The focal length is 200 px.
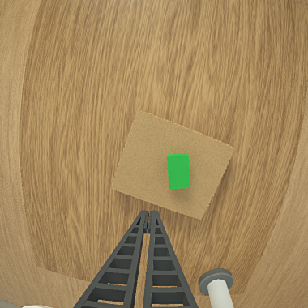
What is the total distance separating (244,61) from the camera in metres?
0.326

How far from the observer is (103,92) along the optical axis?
0.352 metres

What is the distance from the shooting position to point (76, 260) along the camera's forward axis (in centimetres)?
43.6

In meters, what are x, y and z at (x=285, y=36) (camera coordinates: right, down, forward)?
(0.266, -0.244, 0.307)

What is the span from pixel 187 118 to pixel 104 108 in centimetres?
15.2

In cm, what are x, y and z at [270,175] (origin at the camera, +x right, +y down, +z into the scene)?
(23.8, 4.3, 36.8)

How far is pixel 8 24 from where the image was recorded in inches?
36.63

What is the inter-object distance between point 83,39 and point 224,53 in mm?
265

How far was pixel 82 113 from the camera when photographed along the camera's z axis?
1.189 ft

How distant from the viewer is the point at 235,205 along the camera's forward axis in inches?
15.12

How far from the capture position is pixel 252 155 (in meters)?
0.362

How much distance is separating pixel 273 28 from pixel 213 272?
0.555m

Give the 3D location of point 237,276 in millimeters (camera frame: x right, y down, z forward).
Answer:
(211, 313, 425)

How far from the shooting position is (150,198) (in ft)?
1.154

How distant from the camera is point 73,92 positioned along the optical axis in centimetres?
35.5

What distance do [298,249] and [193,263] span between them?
4.415ft
